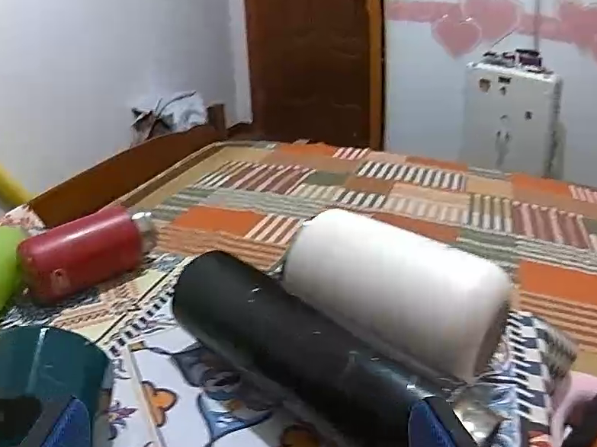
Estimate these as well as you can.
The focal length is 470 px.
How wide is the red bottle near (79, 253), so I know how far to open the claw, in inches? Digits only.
2.4

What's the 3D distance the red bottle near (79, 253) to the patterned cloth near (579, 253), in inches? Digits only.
35.8

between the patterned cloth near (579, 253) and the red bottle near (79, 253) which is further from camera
patterned cloth

